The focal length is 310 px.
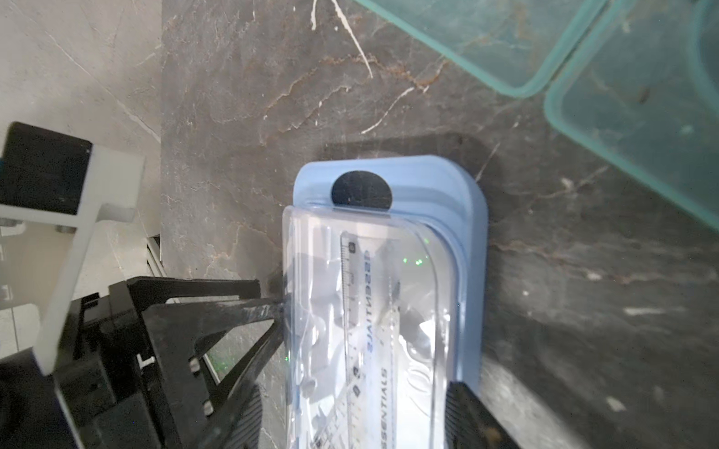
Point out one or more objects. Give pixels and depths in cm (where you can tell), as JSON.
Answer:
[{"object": "clear ruler", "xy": [350, 325]}, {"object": "open teal plastic case", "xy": [645, 65], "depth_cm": 7.5}]

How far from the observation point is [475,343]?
106 millimetres

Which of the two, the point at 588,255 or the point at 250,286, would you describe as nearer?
the point at 588,255

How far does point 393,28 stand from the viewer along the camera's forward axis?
0.13m

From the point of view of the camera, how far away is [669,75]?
0.07m

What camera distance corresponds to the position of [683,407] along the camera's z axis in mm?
77

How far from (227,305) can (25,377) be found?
0.08 m

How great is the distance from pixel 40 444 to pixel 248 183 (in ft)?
0.54

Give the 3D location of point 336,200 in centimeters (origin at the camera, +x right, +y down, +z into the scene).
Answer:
(-1.1, -1.1, 14.7)

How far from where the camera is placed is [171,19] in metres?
0.35

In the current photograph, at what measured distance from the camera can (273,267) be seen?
220 millimetres

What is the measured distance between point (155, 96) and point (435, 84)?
52.1cm

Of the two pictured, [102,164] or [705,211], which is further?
[102,164]

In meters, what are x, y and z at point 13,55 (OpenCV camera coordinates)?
(-0.425, -0.194, 0.368)

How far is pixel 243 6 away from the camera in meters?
0.22

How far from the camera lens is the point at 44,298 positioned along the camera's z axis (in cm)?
12.6

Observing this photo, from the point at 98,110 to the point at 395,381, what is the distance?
1.805 ft
